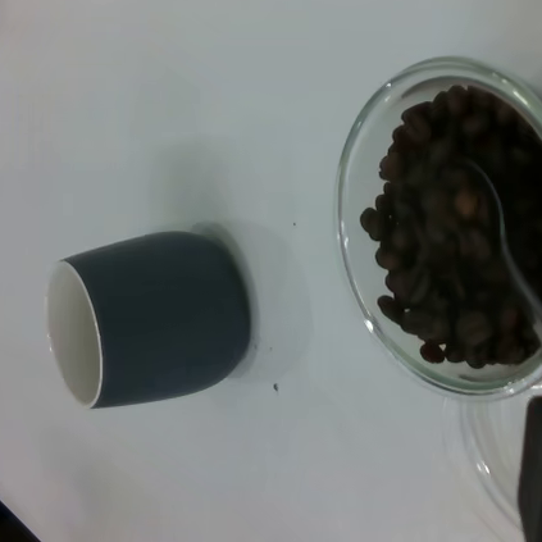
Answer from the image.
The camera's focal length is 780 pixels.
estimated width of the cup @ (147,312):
11.3 cm
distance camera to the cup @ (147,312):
39.1 cm
